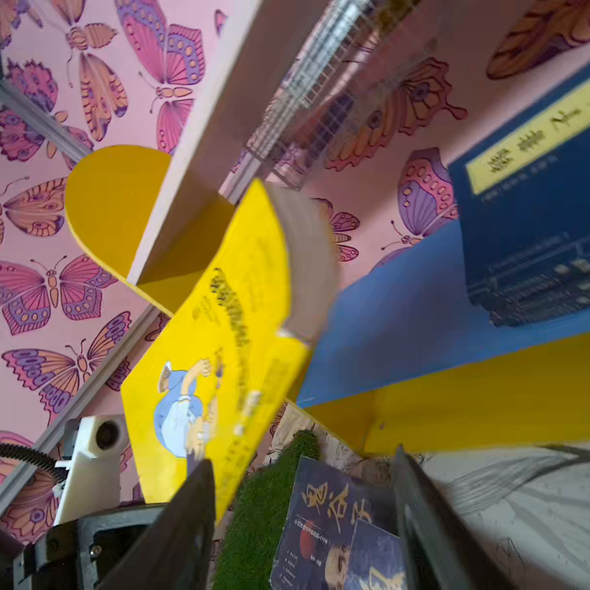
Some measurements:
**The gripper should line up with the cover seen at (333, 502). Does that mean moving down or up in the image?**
Down

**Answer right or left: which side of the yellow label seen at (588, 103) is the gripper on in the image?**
Left

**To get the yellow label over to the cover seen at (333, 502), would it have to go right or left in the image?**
Left

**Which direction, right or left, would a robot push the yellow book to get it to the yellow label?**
Right

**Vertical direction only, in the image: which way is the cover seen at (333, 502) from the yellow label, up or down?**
Down

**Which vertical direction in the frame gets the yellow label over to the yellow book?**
Down

